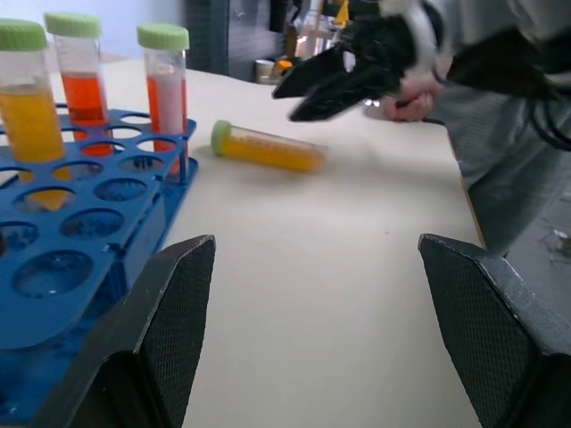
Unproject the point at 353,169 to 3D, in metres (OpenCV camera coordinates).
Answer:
(0.073, -0.050, 0.378)

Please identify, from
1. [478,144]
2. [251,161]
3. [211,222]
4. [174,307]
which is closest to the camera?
[174,307]

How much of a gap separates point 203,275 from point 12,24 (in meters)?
0.19

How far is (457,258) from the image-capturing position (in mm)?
79

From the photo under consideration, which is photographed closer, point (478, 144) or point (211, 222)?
point (211, 222)

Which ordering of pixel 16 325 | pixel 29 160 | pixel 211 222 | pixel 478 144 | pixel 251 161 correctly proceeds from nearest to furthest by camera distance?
pixel 16 325
pixel 29 160
pixel 211 222
pixel 251 161
pixel 478 144

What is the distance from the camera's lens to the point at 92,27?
249 mm

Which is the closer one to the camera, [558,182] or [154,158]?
[154,158]

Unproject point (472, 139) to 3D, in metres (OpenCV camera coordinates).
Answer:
(0.386, -0.159, 0.722)

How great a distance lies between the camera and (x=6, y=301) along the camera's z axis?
0.415ft

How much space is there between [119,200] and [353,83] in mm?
209

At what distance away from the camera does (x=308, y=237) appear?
265 mm

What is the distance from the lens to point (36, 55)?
19.2 centimetres

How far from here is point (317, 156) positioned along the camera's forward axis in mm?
353

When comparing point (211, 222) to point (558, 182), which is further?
point (558, 182)

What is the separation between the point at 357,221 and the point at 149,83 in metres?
0.20

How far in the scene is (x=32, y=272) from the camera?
0.15 meters

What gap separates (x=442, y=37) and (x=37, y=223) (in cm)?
33.1

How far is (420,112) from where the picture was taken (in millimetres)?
598

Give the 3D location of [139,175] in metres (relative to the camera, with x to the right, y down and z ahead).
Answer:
(-0.090, -0.025, 0.216)

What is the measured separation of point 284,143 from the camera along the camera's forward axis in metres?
0.36

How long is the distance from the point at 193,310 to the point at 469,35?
0.34 metres

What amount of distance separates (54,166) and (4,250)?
6.7 cm
